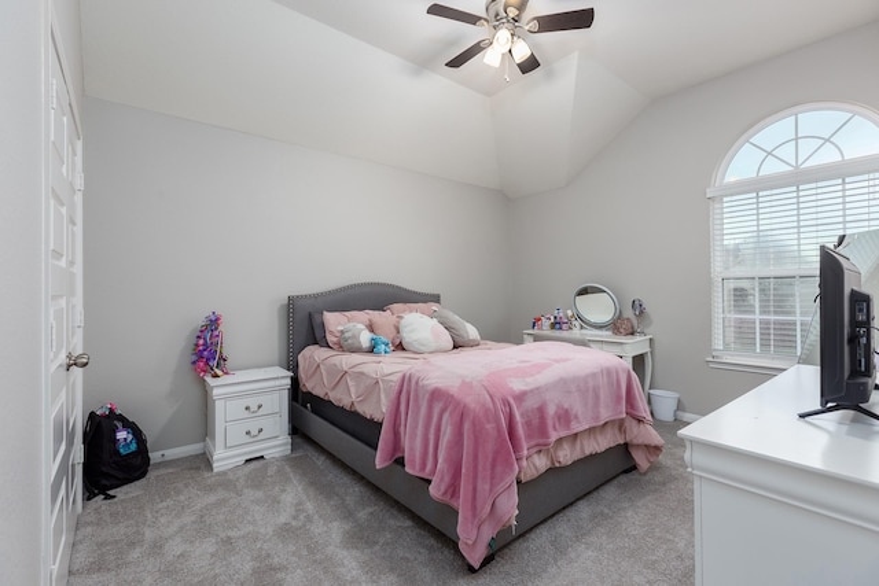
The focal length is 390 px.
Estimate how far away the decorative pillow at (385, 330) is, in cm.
343.6
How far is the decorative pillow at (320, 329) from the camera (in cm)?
336.9
